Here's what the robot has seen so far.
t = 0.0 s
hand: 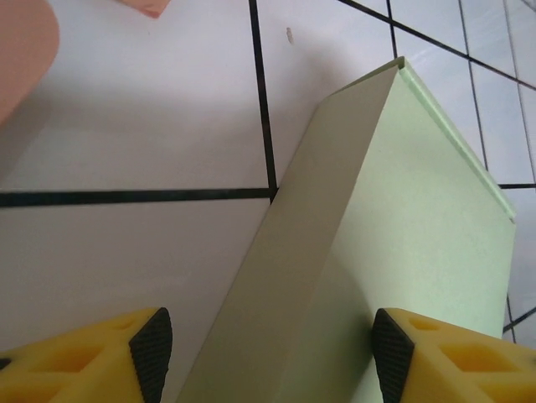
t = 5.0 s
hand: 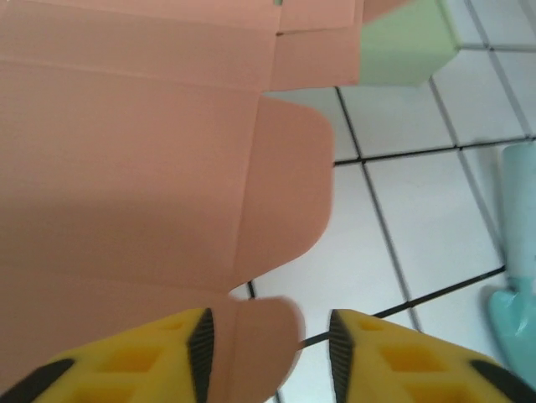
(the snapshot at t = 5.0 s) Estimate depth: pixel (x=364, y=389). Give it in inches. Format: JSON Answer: {"estimate_in": 2.5}
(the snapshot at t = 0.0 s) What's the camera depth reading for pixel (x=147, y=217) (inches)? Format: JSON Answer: {"estimate_in": 4.0}
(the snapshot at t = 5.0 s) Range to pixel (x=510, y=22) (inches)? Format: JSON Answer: {"estimate_in": 14.0}
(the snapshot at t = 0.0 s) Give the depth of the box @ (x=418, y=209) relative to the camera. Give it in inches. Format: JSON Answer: {"estimate_in": 4.6}
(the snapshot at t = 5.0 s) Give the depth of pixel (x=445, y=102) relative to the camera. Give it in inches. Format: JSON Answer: {"estimate_in": 11.0}
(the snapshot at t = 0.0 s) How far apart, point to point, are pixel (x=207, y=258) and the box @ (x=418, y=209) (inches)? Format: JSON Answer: {"estimate_in": 2.9}
